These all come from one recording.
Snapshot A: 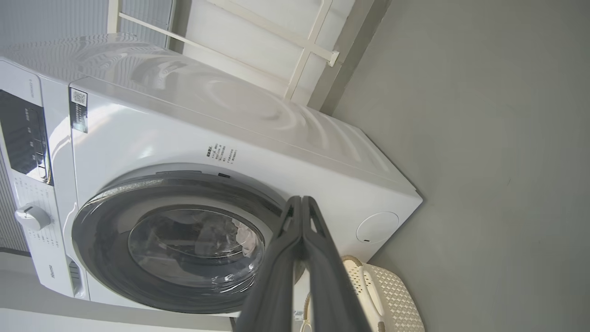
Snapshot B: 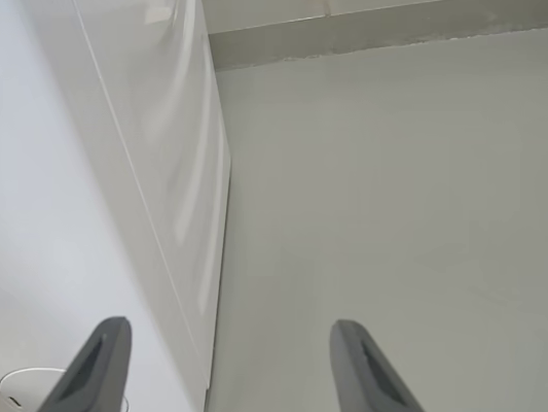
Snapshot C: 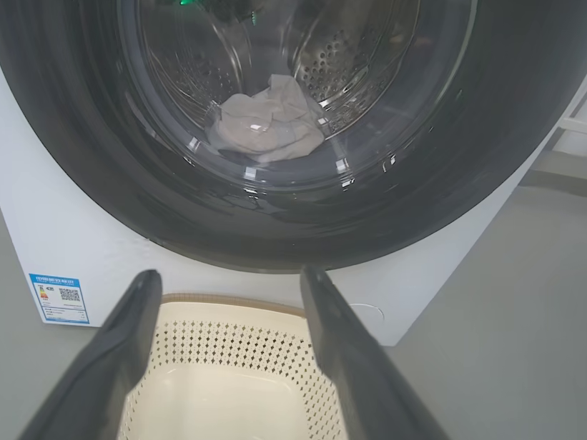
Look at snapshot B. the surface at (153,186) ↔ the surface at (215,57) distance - 56.8 centimetres
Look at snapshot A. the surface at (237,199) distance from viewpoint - 35.6 centimetres
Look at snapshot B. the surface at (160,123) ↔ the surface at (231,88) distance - 50.4 centimetres
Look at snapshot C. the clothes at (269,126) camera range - 38.1 centimetres
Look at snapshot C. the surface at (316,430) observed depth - 45.7 centimetres
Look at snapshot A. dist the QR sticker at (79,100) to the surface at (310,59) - 88.9 centimetres
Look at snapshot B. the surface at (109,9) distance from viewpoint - 26.9 centimetres
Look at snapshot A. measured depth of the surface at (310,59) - 100.4 centimetres
